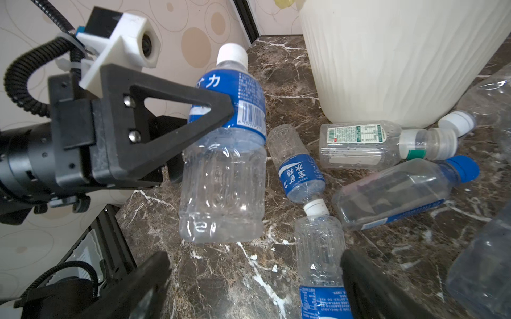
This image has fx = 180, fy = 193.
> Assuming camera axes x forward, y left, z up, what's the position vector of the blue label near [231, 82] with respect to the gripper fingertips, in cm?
(4.4, 1.7, 10.5)
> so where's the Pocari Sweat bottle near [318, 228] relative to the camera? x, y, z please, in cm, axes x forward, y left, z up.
(22.3, -7.9, -8.3)
